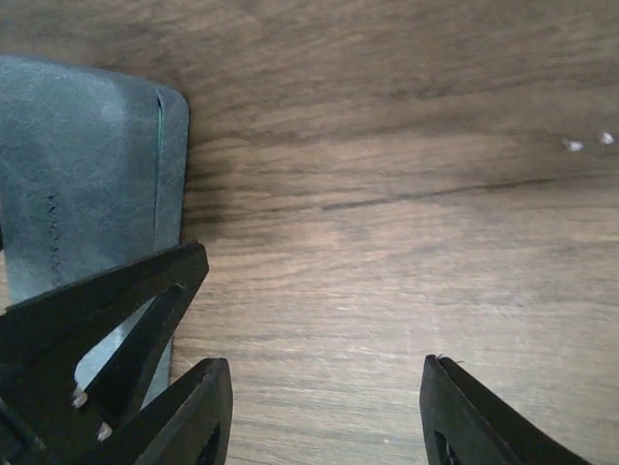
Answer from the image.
- Point <425, 329> — depth?
A) 15.3 cm B) 10.4 cm
- A
- From where this photo was taken, how far away is point <348, 459>?
A) 4.5 cm B) 18.5 cm C) 9.1 cm D) 2.2 cm
- B
- Estimate how far from the lens the case located at <86, 156> is.
A) 26.4 cm B) 14.8 cm
- B
